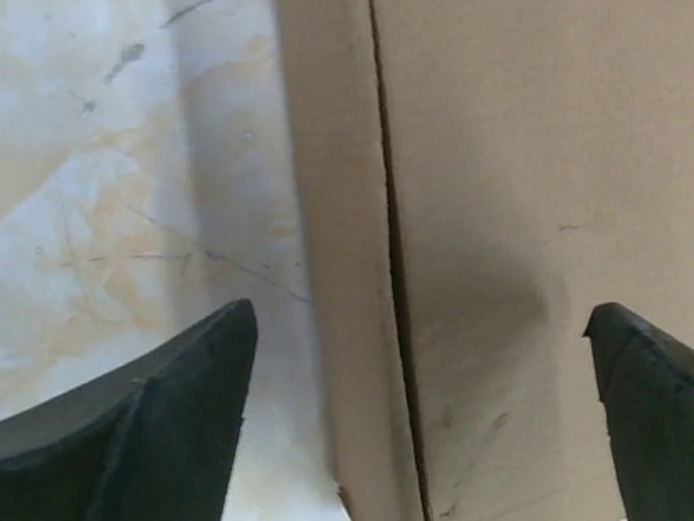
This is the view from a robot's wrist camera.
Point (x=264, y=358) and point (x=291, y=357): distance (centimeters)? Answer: 0.8 cm
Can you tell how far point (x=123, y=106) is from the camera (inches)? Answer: 7.0 in
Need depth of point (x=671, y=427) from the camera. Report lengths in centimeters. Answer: 9.3 cm
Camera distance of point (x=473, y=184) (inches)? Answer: 5.6 in
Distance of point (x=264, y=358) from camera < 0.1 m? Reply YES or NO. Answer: NO
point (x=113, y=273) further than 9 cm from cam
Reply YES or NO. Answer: YES
